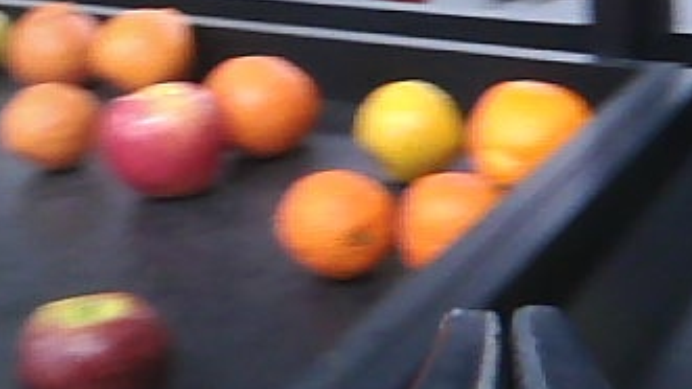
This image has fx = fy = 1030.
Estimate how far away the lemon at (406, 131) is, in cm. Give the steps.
Actual size ≈ 7.8 cm
Opposite edges: (378, 160), (446, 92)
Size in pixels = √((446 - 378)² + (160 - 92)²) = 96 px
Depth = focal length · actual size / size in pixels = 1030 · 7.8 / 96 = 83.7 cm
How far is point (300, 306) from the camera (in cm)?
68.2
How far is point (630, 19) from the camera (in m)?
0.907
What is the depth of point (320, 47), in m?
1.041
